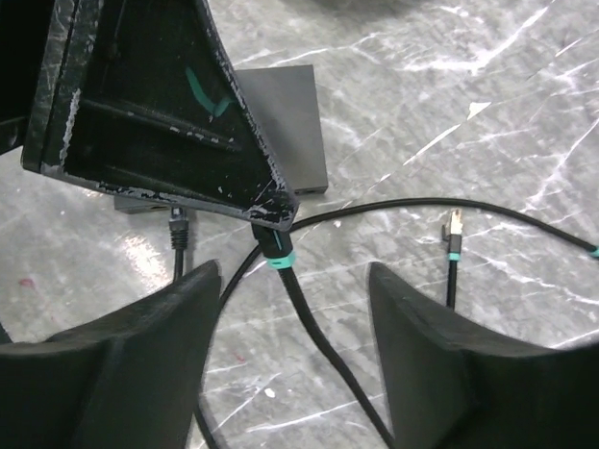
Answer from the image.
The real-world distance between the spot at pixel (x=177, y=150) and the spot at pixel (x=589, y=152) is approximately 365 millimeters.
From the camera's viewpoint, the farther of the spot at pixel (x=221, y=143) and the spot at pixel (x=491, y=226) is the spot at pixel (x=491, y=226).
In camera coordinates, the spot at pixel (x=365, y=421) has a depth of 293 millimeters.
